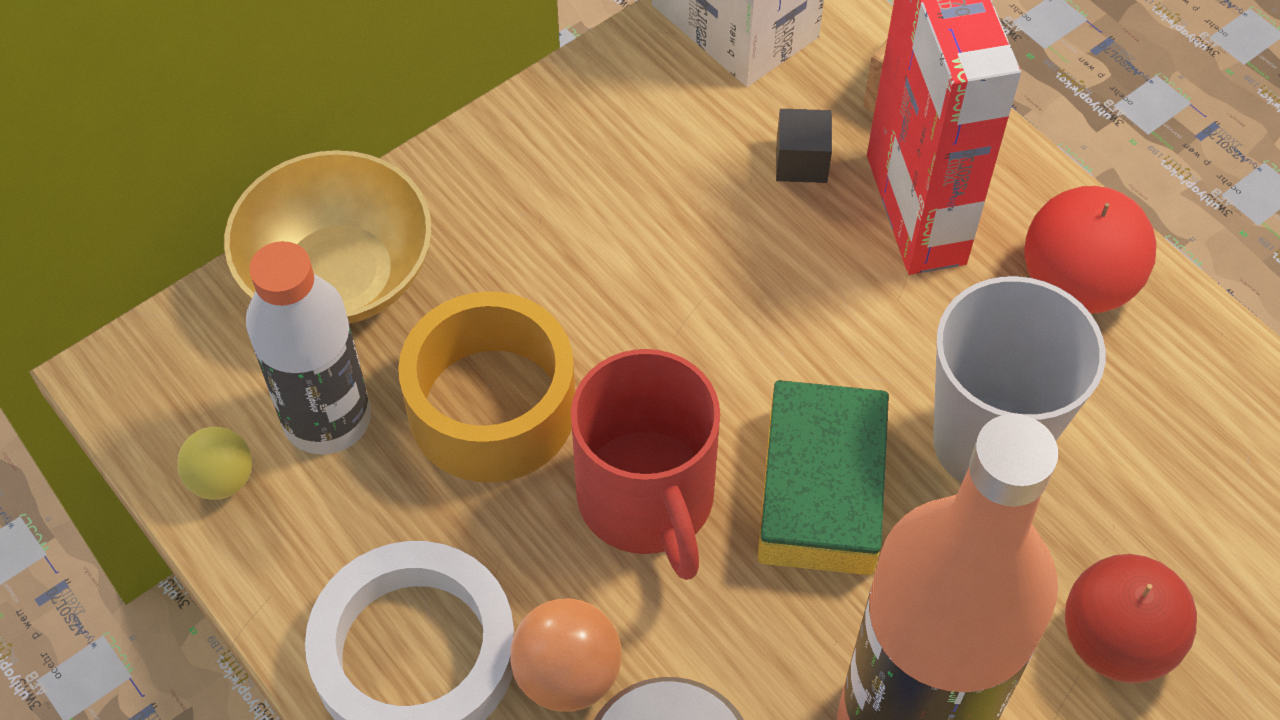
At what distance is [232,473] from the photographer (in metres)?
0.954

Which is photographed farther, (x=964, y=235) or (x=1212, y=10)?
(x=1212, y=10)

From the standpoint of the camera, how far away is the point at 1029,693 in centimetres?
92.2

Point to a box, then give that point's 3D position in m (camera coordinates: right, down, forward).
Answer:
[940,125], at (0.159, -0.124, 0.937)

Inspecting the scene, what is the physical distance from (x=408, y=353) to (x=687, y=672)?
230mm

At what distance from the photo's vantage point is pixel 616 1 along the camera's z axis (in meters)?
2.299

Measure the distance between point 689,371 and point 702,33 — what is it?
0.987ft

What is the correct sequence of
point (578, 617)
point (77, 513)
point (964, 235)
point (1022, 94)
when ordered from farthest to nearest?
1. point (1022, 94)
2. point (77, 513)
3. point (964, 235)
4. point (578, 617)

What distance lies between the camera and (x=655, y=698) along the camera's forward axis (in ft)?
2.899

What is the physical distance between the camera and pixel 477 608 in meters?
0.926

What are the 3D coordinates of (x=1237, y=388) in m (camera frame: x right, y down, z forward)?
(0.342, 0.016, 1.016)

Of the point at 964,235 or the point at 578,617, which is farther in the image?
the point at 964,235

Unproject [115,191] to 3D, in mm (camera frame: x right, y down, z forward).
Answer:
(-417, -134, 1409)

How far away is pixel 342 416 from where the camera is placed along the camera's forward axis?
96.8 centimetres

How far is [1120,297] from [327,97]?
2.477ft

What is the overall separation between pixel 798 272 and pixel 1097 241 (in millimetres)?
175

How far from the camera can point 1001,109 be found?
0.932 m

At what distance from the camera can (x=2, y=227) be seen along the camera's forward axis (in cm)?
135.3
